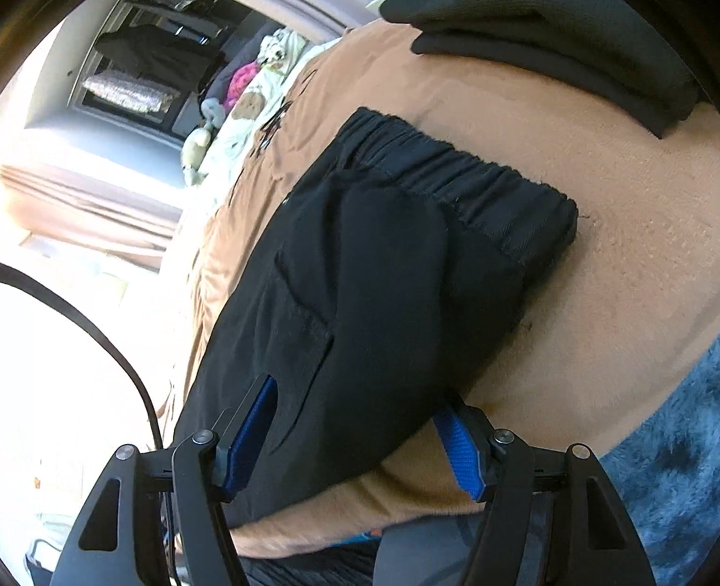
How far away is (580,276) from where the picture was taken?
109 mm

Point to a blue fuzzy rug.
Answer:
[684, 434]

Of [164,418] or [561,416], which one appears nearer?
[561,416]

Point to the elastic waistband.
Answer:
(473,196)

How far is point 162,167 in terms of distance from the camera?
1405 mm

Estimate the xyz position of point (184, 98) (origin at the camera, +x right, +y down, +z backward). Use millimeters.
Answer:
(-1081, -1241, -1338)

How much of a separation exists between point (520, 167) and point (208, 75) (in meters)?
1.91

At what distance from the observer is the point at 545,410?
0.339 feet

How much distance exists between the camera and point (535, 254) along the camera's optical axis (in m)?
0.11

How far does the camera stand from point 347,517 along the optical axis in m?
0.13

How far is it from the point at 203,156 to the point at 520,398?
1643 mm

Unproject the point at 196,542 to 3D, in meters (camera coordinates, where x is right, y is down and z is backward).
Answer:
(-0.032, 0.048, -0.037)

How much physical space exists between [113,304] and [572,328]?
1957mm

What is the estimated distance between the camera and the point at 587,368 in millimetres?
96

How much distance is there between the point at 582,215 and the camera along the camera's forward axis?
0.11 meters

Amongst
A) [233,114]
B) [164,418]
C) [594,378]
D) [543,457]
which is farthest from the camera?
[233,114]

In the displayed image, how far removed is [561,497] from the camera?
51 mm

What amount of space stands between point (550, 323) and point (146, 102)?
6.930ft

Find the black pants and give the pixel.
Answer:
(380, 280)

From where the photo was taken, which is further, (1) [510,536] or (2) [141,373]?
(2) [141,373]
